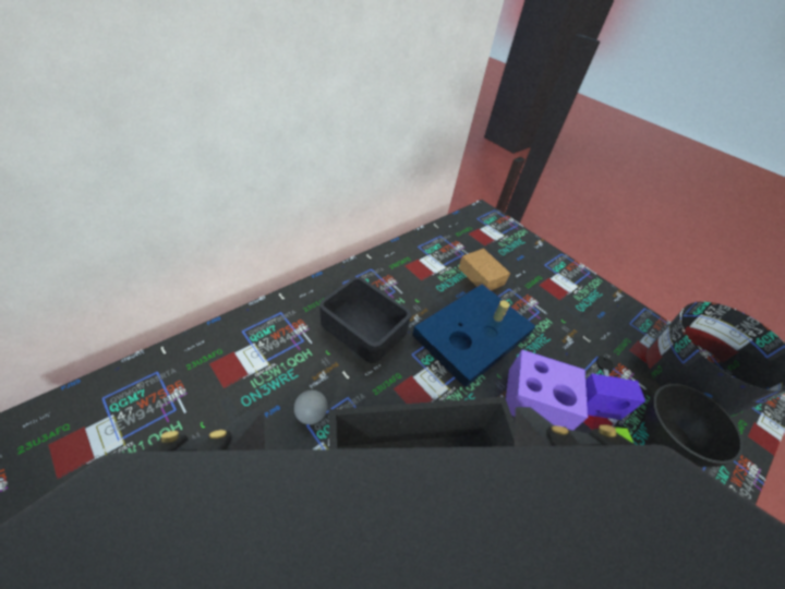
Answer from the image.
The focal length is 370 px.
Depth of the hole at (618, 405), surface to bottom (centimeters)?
0.9
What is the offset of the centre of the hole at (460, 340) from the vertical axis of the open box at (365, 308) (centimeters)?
15.6
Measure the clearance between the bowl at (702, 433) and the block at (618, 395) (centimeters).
1.4
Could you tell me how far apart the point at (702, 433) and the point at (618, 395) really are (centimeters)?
15.0
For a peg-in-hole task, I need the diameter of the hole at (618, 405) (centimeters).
3.0
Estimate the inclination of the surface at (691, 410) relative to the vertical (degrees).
24
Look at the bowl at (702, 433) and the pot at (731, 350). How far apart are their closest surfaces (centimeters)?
1.6
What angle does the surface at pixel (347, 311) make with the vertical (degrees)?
90
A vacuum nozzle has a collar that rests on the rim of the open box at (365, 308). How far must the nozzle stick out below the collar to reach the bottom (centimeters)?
4.0
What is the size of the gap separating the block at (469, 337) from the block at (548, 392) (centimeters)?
2.1
